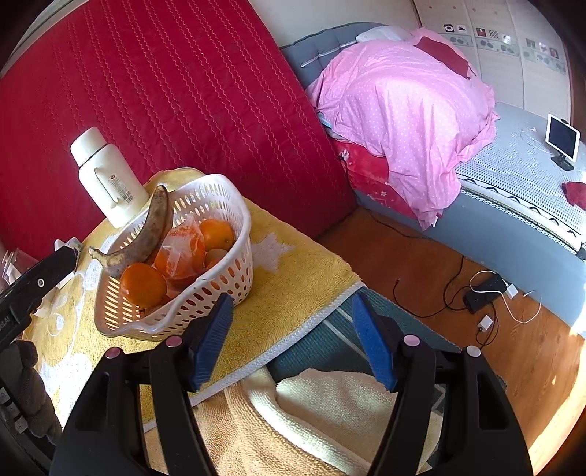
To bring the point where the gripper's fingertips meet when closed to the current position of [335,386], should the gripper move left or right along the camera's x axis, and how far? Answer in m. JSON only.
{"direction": "right", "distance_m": 0.023}

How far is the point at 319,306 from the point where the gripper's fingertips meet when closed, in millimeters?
44

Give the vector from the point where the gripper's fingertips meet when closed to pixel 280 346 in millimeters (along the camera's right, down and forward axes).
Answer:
(-8, 41, 22)

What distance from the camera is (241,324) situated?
172 millimetres

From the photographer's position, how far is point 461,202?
0.697 metres

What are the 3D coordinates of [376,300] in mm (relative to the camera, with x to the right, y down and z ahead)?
(68, 48, 165)

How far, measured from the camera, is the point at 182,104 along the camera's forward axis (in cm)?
73.7

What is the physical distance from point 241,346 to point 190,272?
0.254ft

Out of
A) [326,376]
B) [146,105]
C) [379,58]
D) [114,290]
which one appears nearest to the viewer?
[326,376]

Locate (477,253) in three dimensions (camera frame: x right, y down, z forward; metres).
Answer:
(0.831, 0.061, 0.740)

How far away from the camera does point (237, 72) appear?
790 mm

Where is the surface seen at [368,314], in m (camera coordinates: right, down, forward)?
(0.036, 0.034, 0.095)

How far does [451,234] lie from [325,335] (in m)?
0.962

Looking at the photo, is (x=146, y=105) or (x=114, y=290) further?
(x=146, y=105)

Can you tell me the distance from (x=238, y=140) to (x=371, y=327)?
0.958 metres

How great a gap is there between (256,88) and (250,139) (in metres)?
0.257

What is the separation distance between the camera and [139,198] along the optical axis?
439mm

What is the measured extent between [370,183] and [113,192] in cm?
105.1

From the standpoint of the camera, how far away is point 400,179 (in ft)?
2.785

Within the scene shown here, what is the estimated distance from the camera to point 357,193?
1.205 metres

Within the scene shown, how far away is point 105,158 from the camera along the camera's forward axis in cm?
34.0

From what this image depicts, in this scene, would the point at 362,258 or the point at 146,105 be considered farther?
the point at 362,258

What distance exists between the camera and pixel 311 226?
1.161m

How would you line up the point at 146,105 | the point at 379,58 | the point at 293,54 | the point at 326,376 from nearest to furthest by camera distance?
the point at 326,376 < the point at 146,105 < the point at 379,58 < the point at 293,54

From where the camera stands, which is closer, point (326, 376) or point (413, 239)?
point (326, 376)

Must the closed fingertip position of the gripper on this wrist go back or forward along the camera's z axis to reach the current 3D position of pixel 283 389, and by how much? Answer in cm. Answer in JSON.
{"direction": "back", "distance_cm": 2.5}

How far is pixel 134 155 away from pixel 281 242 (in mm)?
855
